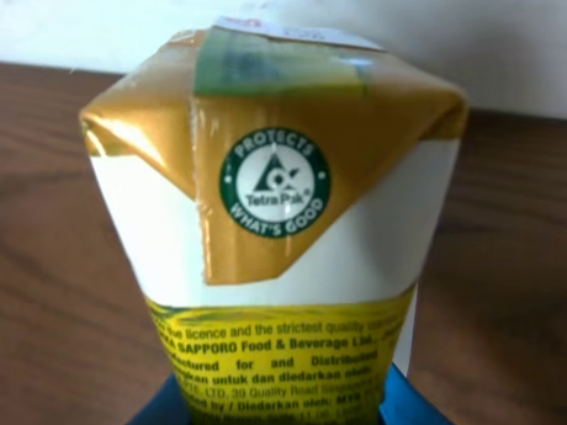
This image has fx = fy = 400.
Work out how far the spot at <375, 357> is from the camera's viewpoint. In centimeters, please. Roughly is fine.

6

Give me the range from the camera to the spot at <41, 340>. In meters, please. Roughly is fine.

0.22

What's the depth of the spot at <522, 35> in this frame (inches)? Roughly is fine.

7

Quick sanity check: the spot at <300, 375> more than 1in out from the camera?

yes

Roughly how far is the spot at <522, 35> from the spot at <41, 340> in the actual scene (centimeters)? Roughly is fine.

28

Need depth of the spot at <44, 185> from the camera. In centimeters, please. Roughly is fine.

24

